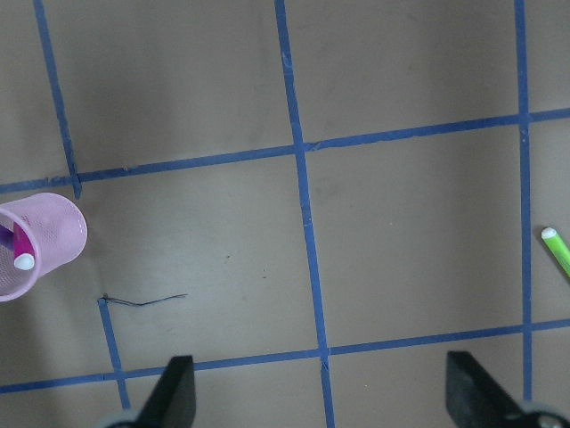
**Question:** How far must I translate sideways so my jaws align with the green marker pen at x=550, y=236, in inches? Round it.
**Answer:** About 11 in to the right.

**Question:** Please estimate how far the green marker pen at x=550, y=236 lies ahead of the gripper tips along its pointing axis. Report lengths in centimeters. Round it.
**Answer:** The green marker pen at x=550, y=236: 29 cm.

